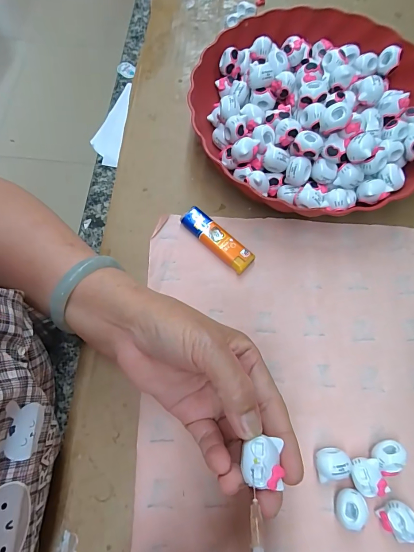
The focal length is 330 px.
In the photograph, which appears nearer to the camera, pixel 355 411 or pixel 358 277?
pixel 355 411

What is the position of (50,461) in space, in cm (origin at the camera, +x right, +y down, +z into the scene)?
(-10.9, 12.8, 21.8)

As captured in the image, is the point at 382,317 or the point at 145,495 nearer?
the point at 145,495

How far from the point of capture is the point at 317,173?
313 millimetres

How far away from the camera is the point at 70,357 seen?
0.940 ft

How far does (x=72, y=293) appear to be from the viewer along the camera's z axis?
226 millimetres

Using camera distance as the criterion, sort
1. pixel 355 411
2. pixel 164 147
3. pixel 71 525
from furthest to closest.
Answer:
pixel 164 147
pixel 355 411
pixel 71 525

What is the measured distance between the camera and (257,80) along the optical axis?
0.324 metres

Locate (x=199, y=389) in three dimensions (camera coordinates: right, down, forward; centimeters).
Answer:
(-0.6, 7.8, 22.1)

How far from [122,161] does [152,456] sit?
11.43 inches

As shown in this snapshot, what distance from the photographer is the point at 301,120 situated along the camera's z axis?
31.4cm

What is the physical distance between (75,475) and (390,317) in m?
0.300

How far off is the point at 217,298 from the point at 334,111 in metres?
0.190

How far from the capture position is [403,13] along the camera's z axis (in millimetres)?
446

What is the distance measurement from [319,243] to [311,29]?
24.7 cm

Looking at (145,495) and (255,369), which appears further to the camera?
(145,495)

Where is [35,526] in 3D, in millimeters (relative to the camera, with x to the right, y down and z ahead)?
(-107, 156, 195)

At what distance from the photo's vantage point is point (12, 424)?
183 mm

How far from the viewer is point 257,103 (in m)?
0.334

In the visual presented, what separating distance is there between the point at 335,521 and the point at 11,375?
258 millimetres

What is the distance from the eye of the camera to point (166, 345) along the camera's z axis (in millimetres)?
194

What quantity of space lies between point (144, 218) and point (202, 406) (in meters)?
0.191

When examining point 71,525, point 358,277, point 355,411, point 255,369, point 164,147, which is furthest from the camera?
point 164,147
